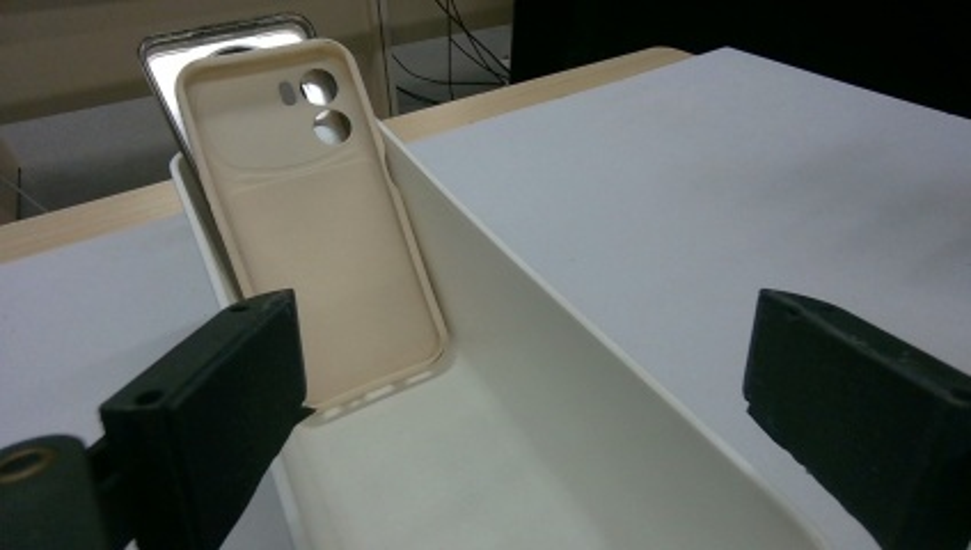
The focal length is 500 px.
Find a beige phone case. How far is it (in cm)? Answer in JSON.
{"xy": [312, 218], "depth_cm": 24.0}
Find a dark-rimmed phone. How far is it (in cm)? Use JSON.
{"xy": [172, 51], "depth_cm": 21.9}
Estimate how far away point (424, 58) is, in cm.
229.0
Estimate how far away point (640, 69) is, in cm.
63.5
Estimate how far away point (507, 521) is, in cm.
19.8
